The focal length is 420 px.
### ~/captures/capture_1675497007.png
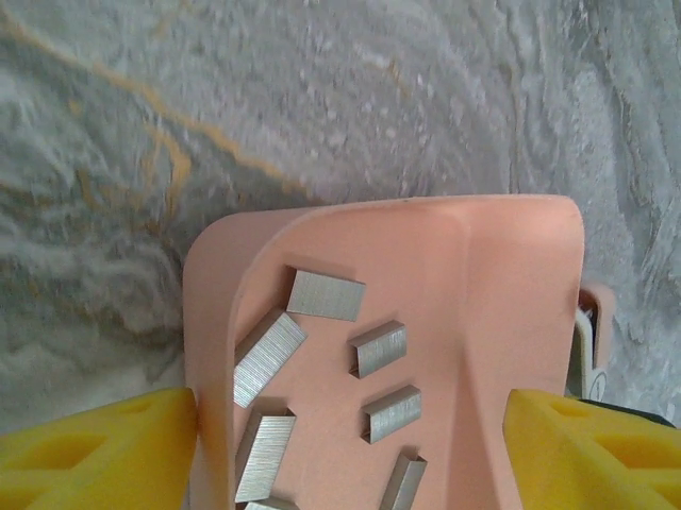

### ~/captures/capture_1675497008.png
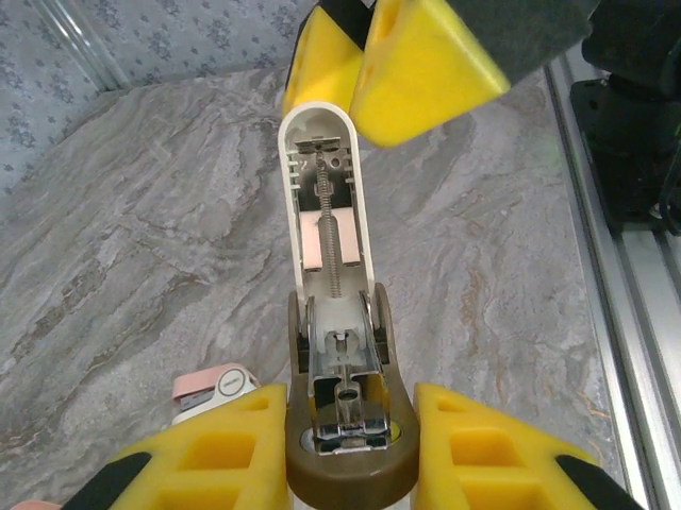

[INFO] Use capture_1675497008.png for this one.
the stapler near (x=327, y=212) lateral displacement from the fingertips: 7 millimeters left
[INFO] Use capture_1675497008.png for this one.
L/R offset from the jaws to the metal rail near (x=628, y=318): 195 millimeters right
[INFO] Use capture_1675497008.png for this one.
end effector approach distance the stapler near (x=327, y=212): 41 millimeters
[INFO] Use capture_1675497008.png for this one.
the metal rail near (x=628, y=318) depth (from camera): 290 millimeters
